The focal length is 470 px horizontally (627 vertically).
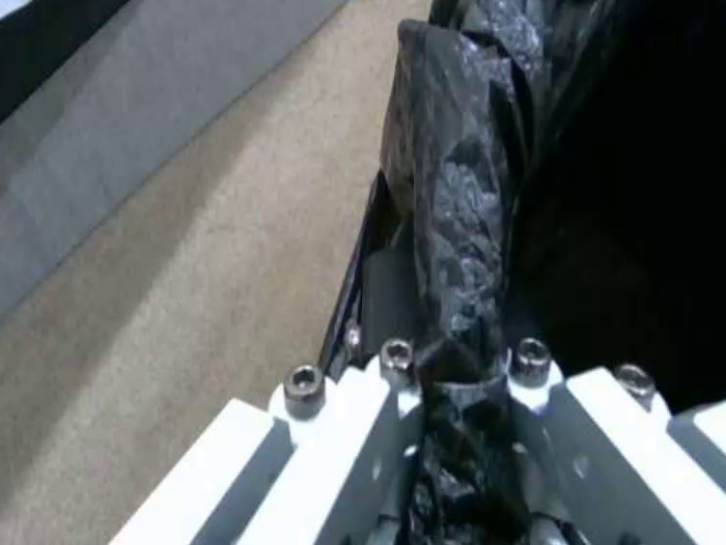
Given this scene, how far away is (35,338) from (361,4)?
0.569 metres

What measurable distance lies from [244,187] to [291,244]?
9.0 centimetres

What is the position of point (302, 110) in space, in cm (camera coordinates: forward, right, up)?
(65.7, -8.3, 17.0)

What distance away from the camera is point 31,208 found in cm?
47.9

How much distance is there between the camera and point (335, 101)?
665mm

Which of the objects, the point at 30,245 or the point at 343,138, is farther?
the point at 343,138

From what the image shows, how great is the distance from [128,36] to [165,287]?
7.86 inches

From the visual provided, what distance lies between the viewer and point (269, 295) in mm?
534

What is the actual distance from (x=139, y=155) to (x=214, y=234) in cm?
11.1

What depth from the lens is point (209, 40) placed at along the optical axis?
56.8cm

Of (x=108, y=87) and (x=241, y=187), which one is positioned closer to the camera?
(x=108, y=87)

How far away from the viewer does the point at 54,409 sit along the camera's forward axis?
47.7cm

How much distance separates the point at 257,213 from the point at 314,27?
0.271 meters

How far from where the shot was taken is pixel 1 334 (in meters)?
0.505

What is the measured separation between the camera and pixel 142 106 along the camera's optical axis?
53.5 centimetres

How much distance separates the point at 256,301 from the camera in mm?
530

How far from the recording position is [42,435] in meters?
0.466

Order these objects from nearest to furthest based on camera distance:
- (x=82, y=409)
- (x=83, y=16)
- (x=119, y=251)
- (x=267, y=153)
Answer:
(x=83, y=16) → (x=82, y=409) → (x=119, y=251) → (x=267, y=153)

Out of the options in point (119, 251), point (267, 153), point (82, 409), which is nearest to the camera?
point (82, 409)

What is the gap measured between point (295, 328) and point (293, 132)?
0.731 feet

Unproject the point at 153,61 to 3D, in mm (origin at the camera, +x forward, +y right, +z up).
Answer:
(520, -229, 173)

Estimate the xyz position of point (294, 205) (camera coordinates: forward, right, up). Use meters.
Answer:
(0.587, -0.082, 0.063)

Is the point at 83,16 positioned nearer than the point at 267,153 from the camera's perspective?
Yes
